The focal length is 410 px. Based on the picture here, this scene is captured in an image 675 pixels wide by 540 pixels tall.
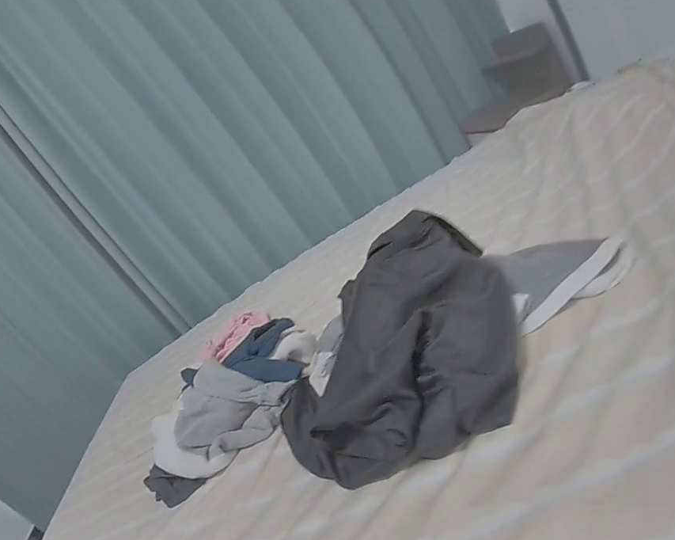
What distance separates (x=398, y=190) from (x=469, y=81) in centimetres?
54.2

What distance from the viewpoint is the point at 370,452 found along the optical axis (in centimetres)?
38.6

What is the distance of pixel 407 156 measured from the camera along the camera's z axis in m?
1.617

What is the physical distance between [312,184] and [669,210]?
124.8 centimetres

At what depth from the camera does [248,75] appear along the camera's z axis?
56.81 inches

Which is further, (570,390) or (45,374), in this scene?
(45,374)

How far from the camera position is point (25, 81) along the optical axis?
128.5 centimetres

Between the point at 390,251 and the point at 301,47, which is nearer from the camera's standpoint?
the point at 390,251

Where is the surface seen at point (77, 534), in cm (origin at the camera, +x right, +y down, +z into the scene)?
(-56.5, 52.6, 64.6)

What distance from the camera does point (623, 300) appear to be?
0.406 meters

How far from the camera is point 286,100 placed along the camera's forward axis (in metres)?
1.490

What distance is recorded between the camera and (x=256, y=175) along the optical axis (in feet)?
5.062

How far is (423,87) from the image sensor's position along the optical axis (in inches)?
62.08

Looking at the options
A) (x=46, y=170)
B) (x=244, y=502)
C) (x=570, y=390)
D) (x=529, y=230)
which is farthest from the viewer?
(x=46, y=170)

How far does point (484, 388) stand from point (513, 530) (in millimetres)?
131

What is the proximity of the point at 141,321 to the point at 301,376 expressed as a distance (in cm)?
124.1

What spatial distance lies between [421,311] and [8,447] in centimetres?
232.4

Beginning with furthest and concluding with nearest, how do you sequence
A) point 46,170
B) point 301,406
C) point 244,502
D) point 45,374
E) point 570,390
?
1. point 45,374
2. point 46,170
3. point 301,406
4. point 244,502
5. point 570,390

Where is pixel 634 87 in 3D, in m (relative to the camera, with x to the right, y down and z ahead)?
(0.587, -0.405, 0.737)

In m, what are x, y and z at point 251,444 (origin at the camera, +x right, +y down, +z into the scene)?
(-0.132, 0.259, 0.573)

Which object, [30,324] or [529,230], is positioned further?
[30,324]

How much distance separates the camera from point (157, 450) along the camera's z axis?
0.594m

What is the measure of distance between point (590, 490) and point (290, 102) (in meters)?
1.497
